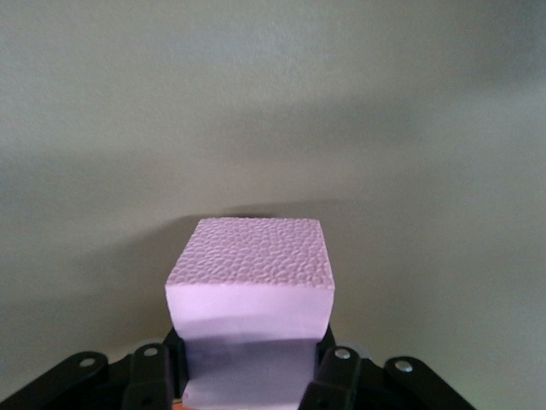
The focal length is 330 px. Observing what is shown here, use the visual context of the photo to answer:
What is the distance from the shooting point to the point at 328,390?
0.089 meters

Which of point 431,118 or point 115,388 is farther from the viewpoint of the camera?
point 431,118

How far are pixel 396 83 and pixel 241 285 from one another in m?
0.163

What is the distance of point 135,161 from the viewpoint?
0.576 ft

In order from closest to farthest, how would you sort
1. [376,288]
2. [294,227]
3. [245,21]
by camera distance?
[294,227] → [245,21] → [376,288]

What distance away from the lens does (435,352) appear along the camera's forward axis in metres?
0.279

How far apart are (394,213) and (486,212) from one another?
8.3 centimetres

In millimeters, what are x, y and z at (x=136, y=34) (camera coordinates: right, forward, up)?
(-68, 160, 85)

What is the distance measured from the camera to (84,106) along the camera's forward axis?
0.533 feet

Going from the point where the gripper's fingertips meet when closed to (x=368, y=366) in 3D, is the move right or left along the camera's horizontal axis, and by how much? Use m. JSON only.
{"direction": "right", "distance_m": 0.043}

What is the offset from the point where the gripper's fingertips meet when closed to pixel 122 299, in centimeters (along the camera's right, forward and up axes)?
(-8.0, 2.9, 0.9)

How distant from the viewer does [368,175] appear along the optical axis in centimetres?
21.6

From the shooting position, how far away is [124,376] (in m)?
0.108

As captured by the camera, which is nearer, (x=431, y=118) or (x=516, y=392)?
(x=431, y=118)

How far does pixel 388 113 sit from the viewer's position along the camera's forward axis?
0.683 feet

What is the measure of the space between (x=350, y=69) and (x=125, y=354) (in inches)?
8.67

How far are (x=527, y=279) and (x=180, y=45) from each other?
1.081 ft

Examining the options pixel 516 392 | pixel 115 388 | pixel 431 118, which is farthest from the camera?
pixel 516 392

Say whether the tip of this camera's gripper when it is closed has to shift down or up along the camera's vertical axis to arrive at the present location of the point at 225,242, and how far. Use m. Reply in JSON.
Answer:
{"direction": "up", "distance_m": 0.048}

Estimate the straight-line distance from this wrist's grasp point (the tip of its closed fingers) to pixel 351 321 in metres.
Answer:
0.107

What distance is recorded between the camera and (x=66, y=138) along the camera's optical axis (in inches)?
6.46

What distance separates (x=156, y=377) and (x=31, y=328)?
0.445 ft

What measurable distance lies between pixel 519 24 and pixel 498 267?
18.2cm

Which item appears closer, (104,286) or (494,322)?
(104,286)

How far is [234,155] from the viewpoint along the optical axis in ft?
0.621

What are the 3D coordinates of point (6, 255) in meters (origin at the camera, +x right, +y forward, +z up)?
(-0.140, 0.170, -0.024)

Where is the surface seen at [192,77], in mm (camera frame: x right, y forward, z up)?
(-44, 172, 69)
